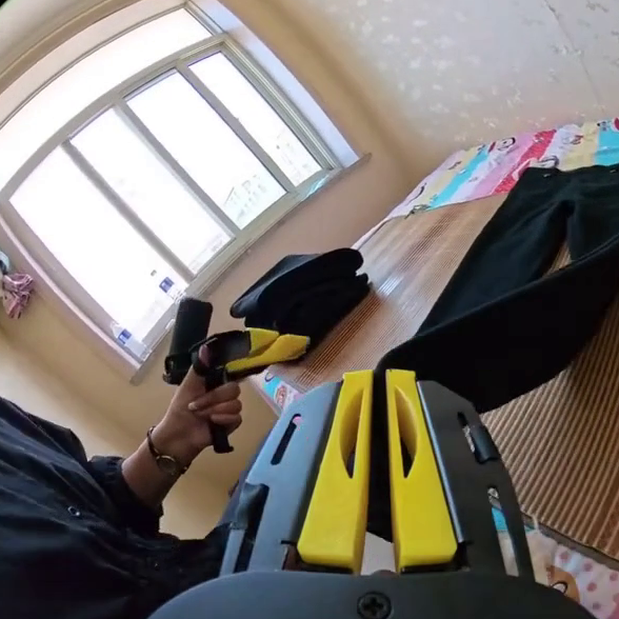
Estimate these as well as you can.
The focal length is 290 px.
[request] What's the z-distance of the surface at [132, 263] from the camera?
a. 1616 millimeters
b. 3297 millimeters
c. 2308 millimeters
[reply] a
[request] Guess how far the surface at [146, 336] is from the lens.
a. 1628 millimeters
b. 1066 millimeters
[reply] a
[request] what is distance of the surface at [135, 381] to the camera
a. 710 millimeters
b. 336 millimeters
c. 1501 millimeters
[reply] c
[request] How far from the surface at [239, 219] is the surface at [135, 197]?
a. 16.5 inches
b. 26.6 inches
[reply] b
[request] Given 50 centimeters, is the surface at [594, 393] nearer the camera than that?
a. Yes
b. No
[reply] a
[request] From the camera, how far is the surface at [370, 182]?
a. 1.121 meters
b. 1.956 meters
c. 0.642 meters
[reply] b
